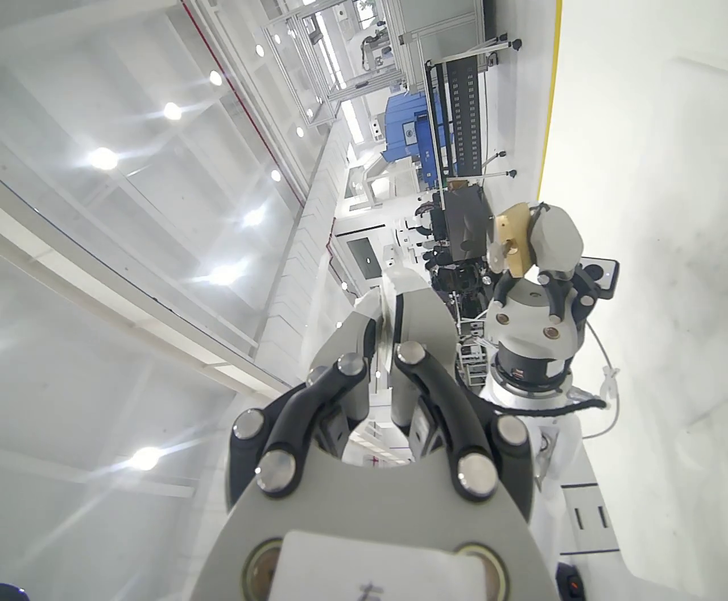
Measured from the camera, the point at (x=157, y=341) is 2682 mm away.
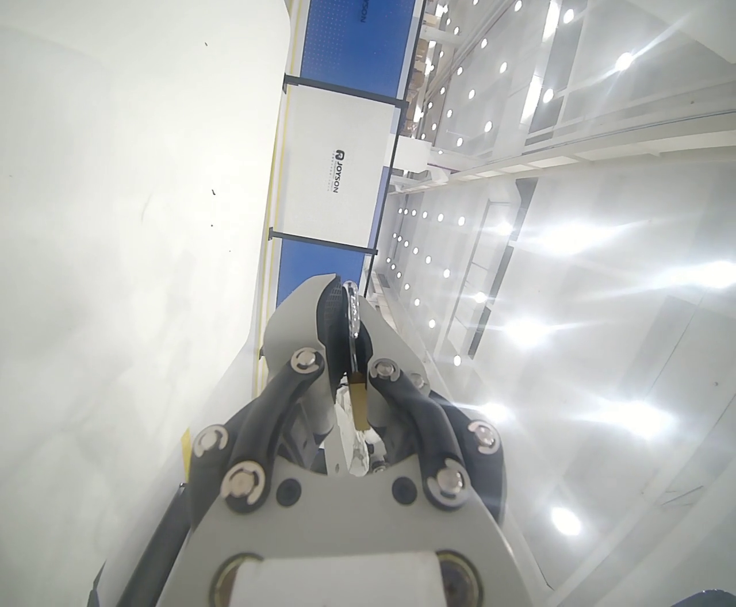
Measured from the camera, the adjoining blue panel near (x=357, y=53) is 2321 mm away.
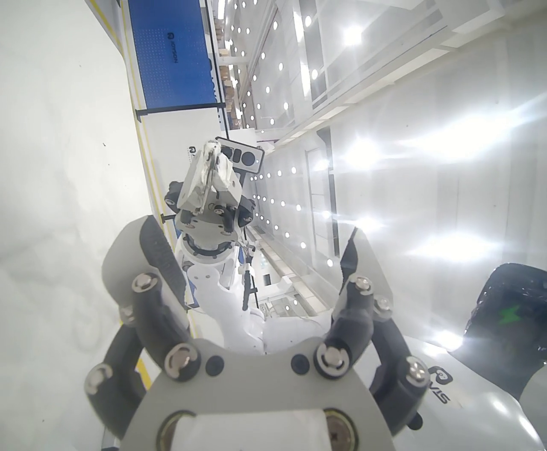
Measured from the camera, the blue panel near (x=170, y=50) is 2468 mm away.
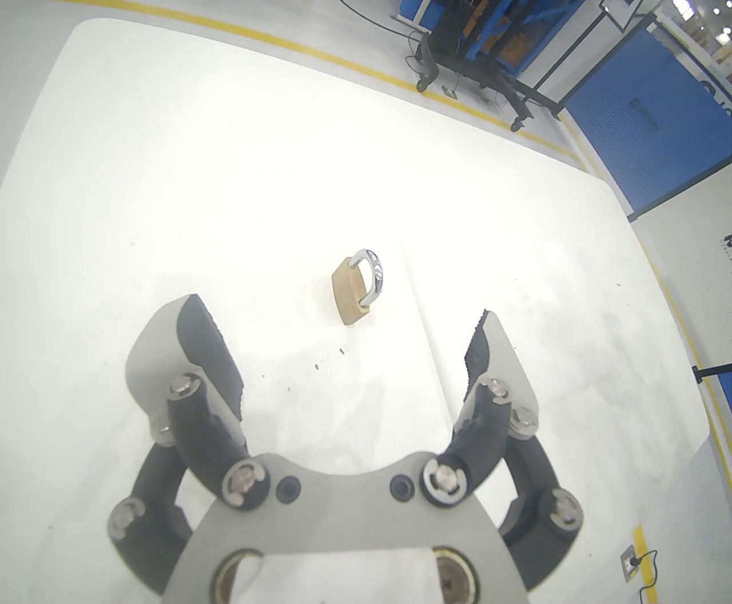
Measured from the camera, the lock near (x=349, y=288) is 199 mm away.
